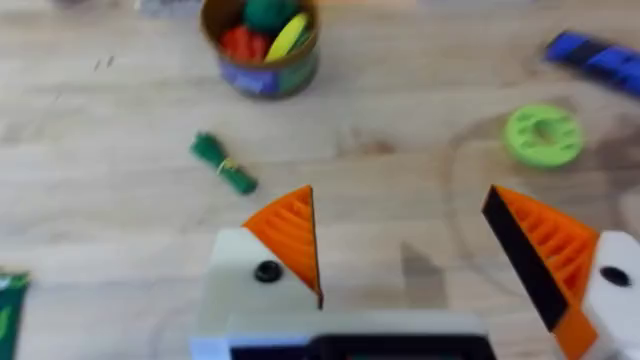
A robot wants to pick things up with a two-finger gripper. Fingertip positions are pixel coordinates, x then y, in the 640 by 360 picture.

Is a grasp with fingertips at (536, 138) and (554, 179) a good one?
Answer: Yes

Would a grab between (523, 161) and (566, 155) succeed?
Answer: No

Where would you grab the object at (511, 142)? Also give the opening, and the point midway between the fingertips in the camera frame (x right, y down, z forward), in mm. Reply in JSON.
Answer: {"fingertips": [[536, 135], [552, 183]], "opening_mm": 67, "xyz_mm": [292, -32, 468]}

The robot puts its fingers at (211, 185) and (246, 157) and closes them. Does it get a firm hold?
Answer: Yes

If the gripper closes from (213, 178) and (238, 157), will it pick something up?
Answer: Yes

